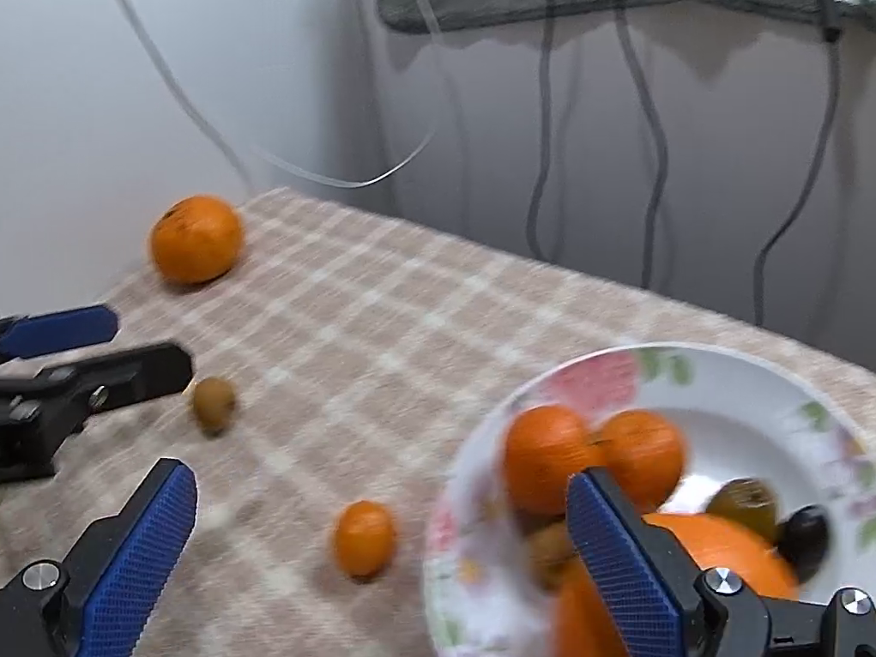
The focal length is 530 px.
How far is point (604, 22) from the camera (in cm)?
34.2
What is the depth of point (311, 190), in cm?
54.1
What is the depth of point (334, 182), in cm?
56.0
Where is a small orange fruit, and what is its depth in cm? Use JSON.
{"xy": [199, 236], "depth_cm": 34.6}
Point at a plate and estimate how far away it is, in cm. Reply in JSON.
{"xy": [747, 418], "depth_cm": 17.3}
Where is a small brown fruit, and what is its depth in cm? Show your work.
Location: (213, 394)
Edges: (214, 377), (214, 435)
Apparent span = 435 − 377 = 58 px
Real span ≈ 2.9 cm
Depth = focal length × real span ÷ apparent span = 530 × 2.9 ÷ 58 = 26.5 cm
